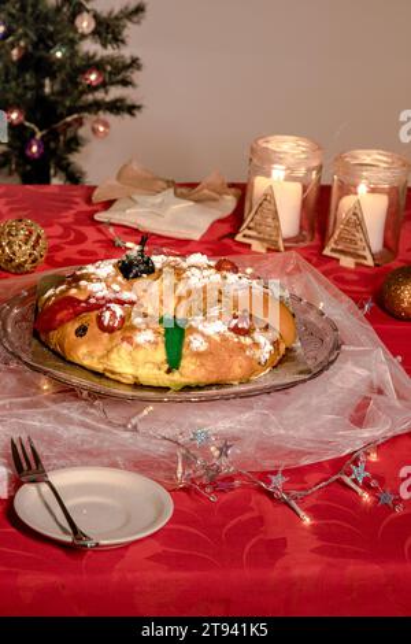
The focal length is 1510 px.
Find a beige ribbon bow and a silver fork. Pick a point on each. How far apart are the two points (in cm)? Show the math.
Beige ribbon bow: pixel (156, 184), depth ≈ 239.2 cm
Silver fork: pixel (41, 476), depth ≈ 141.7 cm
Difference in the image plane ≈ 37.0 cm
Depth difference = 239.2 − 141.7 = 97.5 cm
Total distance = √(difference in the image plane² + depth difference²) = √(37.0² + 97.5²) = 104.3 cm
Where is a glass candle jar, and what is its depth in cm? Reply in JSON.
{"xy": [287, 182], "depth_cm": 219.1}
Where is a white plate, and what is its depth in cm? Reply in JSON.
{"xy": [96, 504], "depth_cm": 140.3}
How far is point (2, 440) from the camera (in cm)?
151.7
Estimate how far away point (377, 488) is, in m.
1.481
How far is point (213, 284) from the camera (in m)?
1.694
